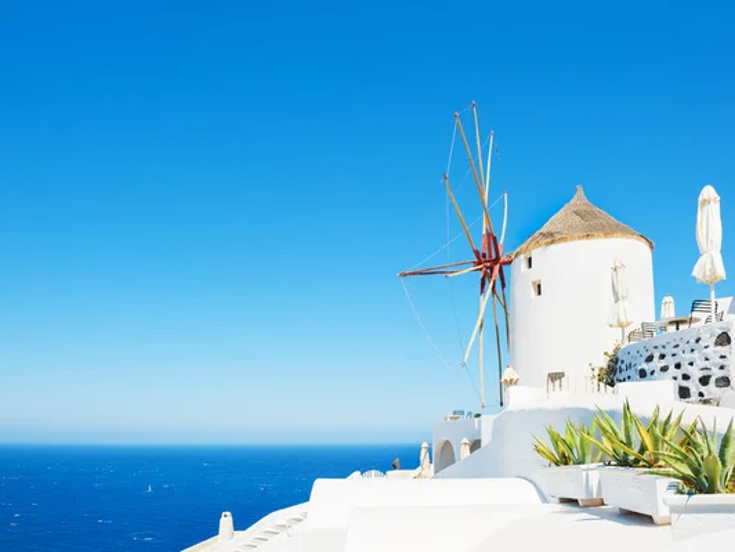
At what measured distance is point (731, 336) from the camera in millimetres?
11753

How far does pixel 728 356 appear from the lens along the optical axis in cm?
1188

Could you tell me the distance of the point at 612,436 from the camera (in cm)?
793

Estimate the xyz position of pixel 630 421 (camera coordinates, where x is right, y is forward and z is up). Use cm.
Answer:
(283, 840, -156)

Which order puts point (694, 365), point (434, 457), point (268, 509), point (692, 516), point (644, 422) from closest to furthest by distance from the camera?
1. point (692, 516)
2. point (644, 422)
3. point (694, 365)
4. point (434, 457)
5. point (268, 509)

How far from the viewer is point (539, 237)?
922 inches

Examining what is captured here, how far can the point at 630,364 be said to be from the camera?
50.1 feet

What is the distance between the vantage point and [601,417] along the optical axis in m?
9.11

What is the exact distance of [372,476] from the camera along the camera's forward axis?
24.3 metres

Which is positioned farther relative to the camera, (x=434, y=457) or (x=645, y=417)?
(x=434, y=457)

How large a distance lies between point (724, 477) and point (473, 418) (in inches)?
636

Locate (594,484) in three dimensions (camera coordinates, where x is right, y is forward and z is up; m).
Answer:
(2.31, 7.93, -2.12)

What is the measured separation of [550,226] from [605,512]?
17002 mm

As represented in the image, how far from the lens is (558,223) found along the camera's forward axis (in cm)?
2370

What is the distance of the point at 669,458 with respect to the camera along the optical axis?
247 inches

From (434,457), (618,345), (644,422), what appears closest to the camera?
(644,422)

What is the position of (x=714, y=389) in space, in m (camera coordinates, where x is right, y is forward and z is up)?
(5.41, 12.14, -1.76)

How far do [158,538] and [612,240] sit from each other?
4469 centimetres

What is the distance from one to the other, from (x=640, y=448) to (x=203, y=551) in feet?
54.5

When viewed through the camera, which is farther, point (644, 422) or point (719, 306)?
point (719, 306)

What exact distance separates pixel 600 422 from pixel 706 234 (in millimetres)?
6384

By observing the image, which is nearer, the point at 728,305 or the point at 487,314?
the point at 728,305

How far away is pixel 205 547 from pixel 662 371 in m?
14.3
